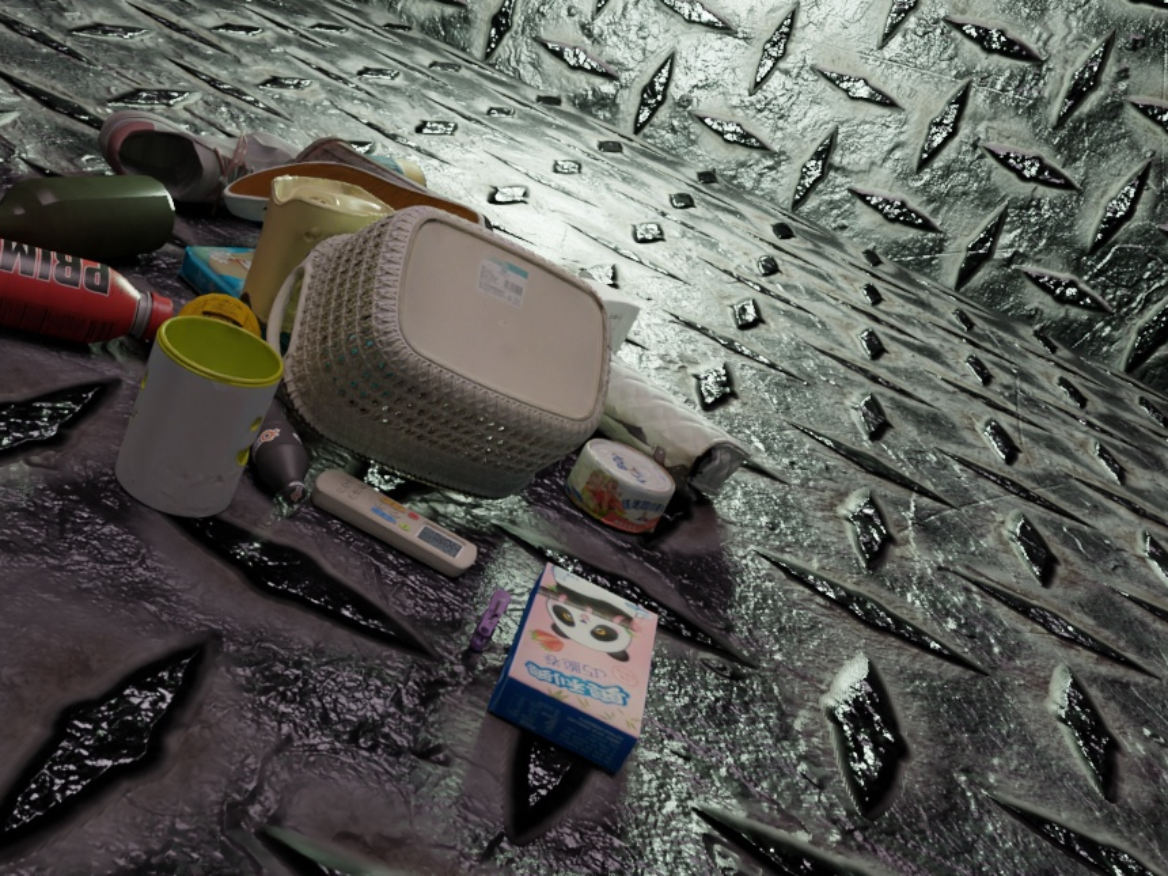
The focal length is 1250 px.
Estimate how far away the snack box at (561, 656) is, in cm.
80.4
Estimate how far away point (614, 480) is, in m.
1.04
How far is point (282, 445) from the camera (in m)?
0.86
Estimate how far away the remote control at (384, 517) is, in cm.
88.0
